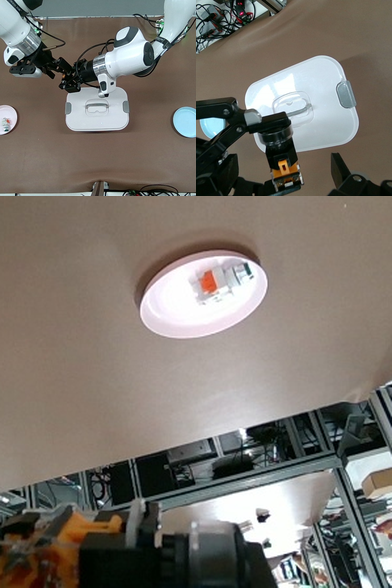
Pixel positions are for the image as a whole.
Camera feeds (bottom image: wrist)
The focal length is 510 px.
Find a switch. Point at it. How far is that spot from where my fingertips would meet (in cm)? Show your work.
Where the fingertips would meet: pixel (122, 578), depth ≈ 16.4 cm
Switch: pixel (224, 281), depth ≈ 67.3 cm
Forward = object depth - fingertip depth = 67.3 - 16.4 = 50.9 cm
Right of the fingertips ≈ 10.3 cm
Down from the fingertips ≈ -20.1 cm
Distance = sqrt(forward^2 + right^2 + down^2) = sqrt(50.9^2 + 10.3^2 + (-20.1)^2) = 55.7 cm
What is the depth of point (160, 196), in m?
0.551
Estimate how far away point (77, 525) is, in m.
0.140
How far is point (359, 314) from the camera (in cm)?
86.2
